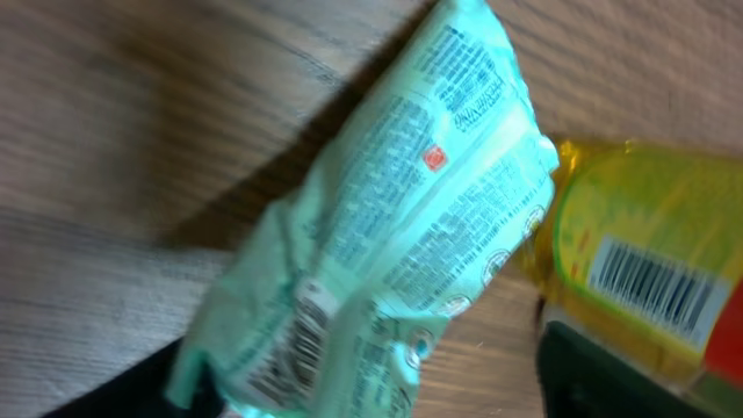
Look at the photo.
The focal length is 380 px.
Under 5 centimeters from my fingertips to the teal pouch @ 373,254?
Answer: yes
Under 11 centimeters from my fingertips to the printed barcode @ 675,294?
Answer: yes
